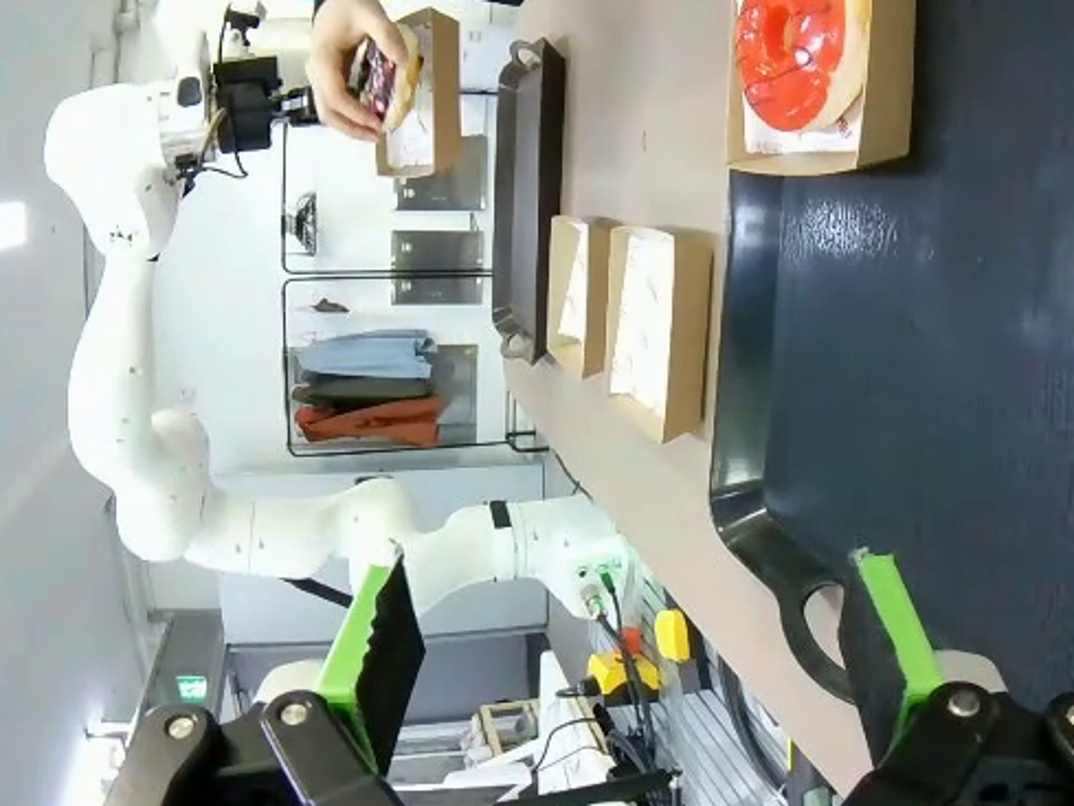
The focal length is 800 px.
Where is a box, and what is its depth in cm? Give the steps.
Location: (668, 409)
Edge pixels: (649, 435), (663, 231)
Size in pixels = √((663 − 649)² + (435 − 231)²) = 204 px
Physical size ≈ 15.1 cm
Depth = focal length × physical size ÷ size in pixels = 800 × 15.1 ÷ 204 = 59.2 cm
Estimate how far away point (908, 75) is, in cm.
31.3
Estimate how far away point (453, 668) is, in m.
4.580
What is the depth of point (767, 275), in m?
0.441
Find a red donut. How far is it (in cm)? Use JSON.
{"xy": [791, 25], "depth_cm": 34.9}
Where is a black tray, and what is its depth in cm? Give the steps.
Location: (528, 266)
Edge pixels: (520, 356), (533, 44)
Size in pixels = √((533 − 520)² + (356 − 44)²) = 312 px
Physical size ≈ 40.4 cm
Depth = focal length × physical size ÷ size in pixels = 800 × 40.4 ÷ 312 = 103.6 cm
